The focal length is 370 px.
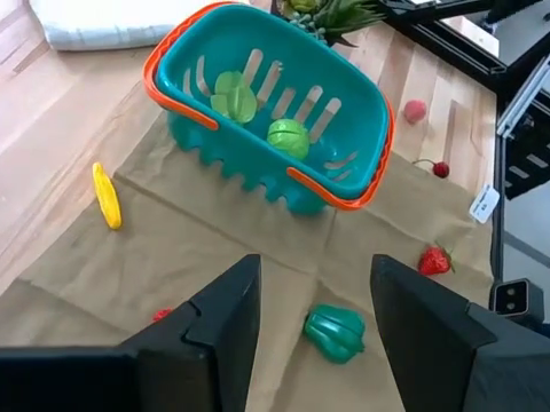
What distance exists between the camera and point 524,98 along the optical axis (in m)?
0.619

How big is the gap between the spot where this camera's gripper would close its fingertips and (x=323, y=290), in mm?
279

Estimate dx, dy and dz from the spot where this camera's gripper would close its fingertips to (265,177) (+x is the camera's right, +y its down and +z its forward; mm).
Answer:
(-23, -47, 253)

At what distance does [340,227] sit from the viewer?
1.377 ft

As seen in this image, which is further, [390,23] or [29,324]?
[390,23]

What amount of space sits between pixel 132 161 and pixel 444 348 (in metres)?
0.356

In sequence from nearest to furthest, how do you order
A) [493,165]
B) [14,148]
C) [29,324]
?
[29,324], [14,148], [493,165]

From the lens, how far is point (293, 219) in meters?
0.403

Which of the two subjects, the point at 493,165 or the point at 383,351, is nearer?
the point at 383,351

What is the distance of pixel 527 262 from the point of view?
180.1cm

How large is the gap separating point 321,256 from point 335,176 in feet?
0.325

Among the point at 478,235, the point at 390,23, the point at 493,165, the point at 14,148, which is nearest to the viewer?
the point at 14,148

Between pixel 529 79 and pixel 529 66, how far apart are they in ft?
0.084

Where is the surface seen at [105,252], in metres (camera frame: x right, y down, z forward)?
(-0.146, 0.040, 0.324)

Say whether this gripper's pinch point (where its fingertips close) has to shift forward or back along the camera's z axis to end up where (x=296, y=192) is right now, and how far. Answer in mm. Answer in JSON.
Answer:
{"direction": "forward", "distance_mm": 257}

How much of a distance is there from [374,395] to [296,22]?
0.425 m

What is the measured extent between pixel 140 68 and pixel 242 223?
0.698 feet

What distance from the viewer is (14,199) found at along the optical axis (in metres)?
0.319

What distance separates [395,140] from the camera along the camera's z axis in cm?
52.1

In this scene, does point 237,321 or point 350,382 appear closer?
point 237,321

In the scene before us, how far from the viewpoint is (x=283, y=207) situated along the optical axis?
406 mm

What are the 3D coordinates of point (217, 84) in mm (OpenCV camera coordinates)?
(-63, -133, 408)

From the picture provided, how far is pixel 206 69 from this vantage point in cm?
41.3

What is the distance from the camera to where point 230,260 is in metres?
0.359

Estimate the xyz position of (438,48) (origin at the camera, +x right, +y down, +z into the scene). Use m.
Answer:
(0.294, -0.284, 0.657)

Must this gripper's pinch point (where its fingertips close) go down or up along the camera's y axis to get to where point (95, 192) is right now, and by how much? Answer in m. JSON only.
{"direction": "up", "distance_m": 0.032}

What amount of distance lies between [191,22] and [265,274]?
0.836 ft
